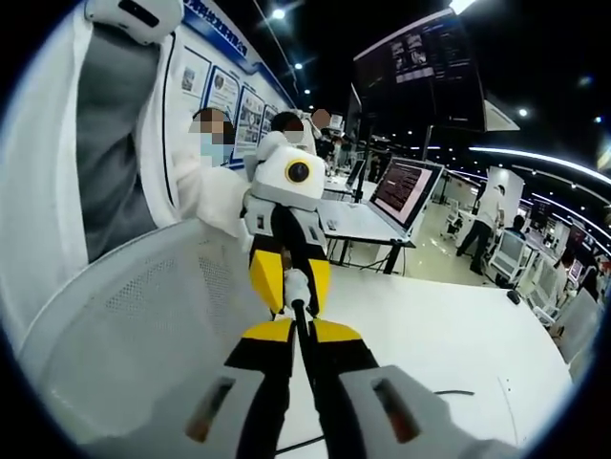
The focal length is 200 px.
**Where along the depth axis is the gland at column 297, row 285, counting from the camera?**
0.15 m

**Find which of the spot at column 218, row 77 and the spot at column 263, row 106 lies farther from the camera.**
the spot at column 263, row 106

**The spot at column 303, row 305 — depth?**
0.13 m

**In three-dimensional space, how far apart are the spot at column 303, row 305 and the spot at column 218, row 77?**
2.37 m

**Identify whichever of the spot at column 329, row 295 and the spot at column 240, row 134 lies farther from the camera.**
the spot at column 240, row 134

